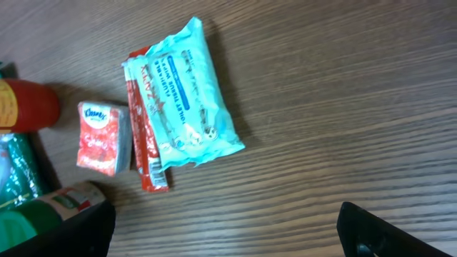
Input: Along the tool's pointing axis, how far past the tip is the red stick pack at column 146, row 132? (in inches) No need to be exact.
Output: 5 inches in the pointing direction.
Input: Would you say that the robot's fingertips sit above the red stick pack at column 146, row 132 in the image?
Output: No.
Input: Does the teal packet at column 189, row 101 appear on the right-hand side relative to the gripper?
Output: no
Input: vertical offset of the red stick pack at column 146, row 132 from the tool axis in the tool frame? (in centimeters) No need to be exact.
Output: It's 3 centimeters down in the gripper's frame.
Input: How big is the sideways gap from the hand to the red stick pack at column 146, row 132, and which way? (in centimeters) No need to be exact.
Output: I'd say 8 centimeters left.
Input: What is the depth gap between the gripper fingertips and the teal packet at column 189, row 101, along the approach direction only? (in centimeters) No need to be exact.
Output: 13 centimeters.
